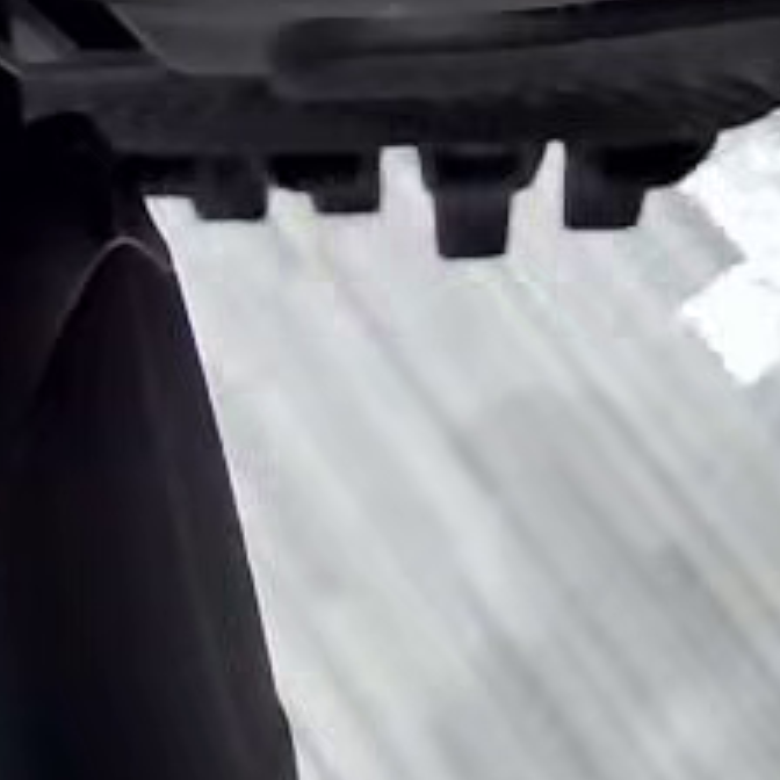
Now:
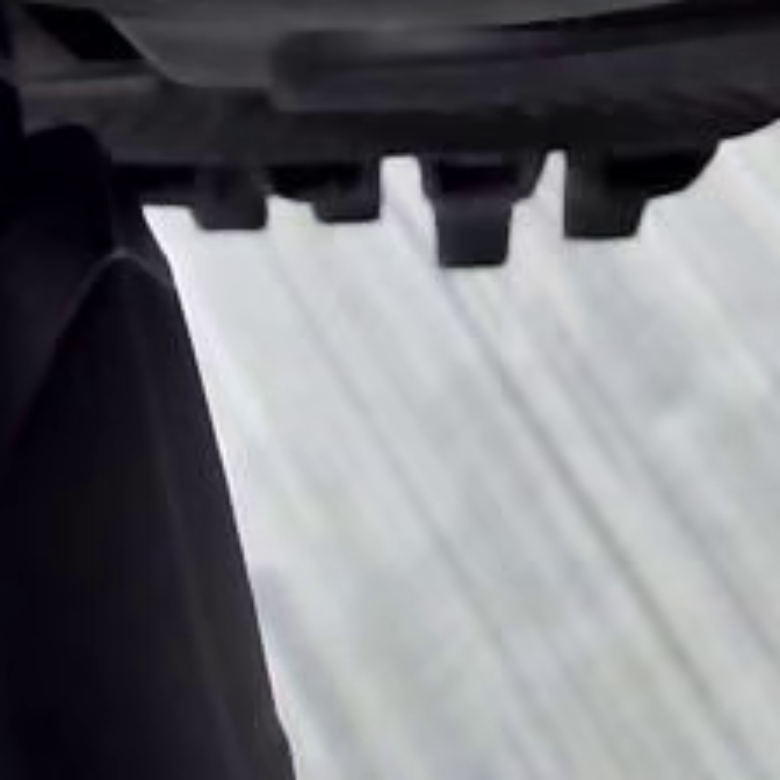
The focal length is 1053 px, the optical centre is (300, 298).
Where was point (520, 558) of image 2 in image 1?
hidden
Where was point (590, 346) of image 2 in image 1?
[292, 492]
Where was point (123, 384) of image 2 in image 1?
on the gripper
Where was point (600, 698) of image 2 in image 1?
out of view
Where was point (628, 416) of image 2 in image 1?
[328, 551]
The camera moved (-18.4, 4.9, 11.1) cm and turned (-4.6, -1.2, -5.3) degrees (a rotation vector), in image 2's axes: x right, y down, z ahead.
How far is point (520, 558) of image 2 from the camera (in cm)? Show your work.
In image 1: hidden, so can't triangulate
Depth ≈ 71.9 cm
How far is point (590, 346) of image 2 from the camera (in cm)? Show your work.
In image 1: (292, 492)
Lens distortion: small
With the camera's turn undone = (292, 492) rotated by (4.6, 1.2, 5.3) degrees = (300, 405)
Shift in x = 300 - 590 = -290 px
Pixels from centre = 300 - 300 = 0 px
Depth = (focal length * move right - pixels from centre * move ahead) / shift = (1053 * (-18.4) - 0 * 11.1) / (-290) = (-19375.2 - 0) / (-290) = -19375.2 / (-290) = 66.8 cm
